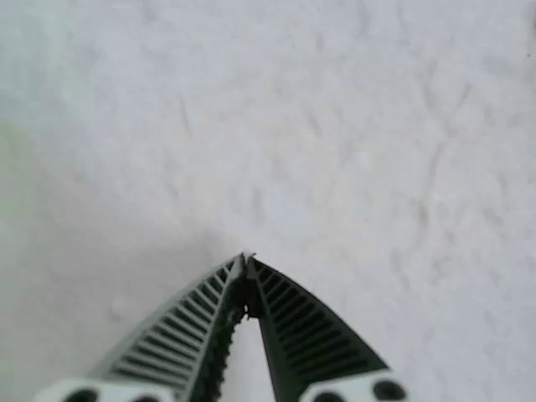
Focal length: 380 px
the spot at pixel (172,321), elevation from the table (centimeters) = 4
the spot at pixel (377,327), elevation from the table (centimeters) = 0
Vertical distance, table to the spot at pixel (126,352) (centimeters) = 5
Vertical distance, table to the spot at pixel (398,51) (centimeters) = 0
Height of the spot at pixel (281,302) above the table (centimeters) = 3
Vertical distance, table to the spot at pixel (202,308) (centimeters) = 4
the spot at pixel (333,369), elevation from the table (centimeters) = 5
